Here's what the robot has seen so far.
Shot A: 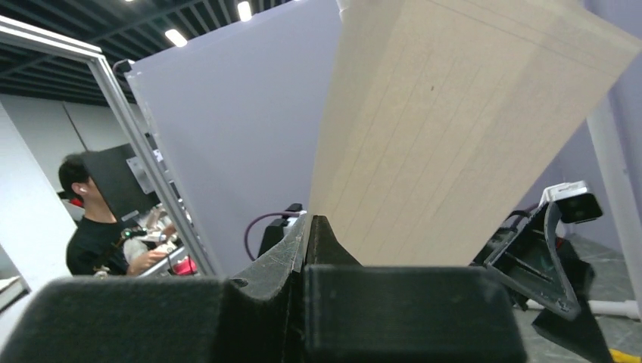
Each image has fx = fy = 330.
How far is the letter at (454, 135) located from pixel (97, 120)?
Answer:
530cm
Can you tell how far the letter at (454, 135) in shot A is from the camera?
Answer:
17cm
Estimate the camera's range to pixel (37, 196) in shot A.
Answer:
303cm
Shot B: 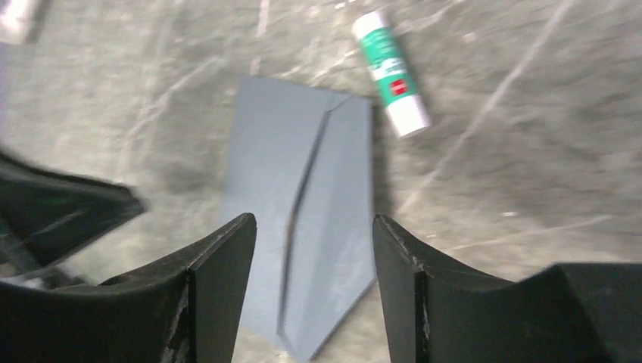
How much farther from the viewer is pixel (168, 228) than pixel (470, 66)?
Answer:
15cm
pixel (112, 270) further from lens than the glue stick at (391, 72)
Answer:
Yes
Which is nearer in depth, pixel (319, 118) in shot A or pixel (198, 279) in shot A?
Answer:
Pixel (198, 279) in shot A
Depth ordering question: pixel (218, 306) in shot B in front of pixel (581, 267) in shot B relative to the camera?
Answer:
No
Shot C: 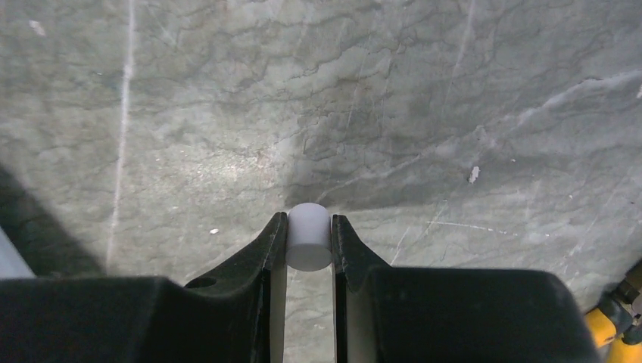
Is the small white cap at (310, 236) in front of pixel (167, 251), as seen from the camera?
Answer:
Yes
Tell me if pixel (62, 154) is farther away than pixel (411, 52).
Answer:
Yes
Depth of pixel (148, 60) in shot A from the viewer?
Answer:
89cm
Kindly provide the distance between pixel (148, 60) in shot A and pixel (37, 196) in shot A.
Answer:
311cm
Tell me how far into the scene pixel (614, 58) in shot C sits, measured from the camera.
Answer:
13cm
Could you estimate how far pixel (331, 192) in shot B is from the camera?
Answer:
25cm
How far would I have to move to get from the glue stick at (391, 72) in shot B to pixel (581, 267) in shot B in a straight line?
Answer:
18cm
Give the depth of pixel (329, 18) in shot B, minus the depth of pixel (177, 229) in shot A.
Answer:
-61cm
